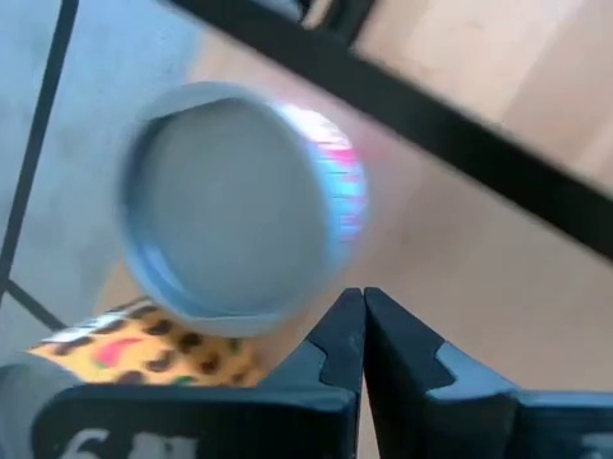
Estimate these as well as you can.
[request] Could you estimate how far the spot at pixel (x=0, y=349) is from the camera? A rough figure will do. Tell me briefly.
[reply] Approximately 1869 mm.
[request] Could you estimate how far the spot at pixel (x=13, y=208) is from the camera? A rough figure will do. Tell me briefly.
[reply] Approximately 1674 mm.
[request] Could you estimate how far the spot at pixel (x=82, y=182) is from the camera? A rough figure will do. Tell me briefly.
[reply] Approximately 1509 mm.
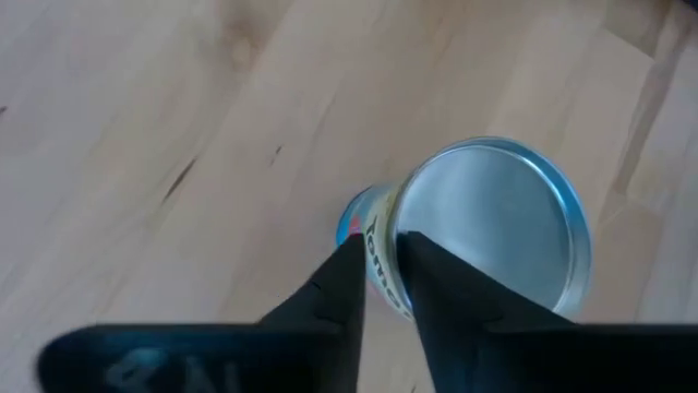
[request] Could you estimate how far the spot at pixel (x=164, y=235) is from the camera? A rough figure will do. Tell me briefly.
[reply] Approximately 167 mm.
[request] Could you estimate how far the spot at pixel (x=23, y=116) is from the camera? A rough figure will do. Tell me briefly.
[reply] Approximately 160 mm.
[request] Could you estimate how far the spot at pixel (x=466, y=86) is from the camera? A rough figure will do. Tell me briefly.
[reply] Approximately 204 mm.
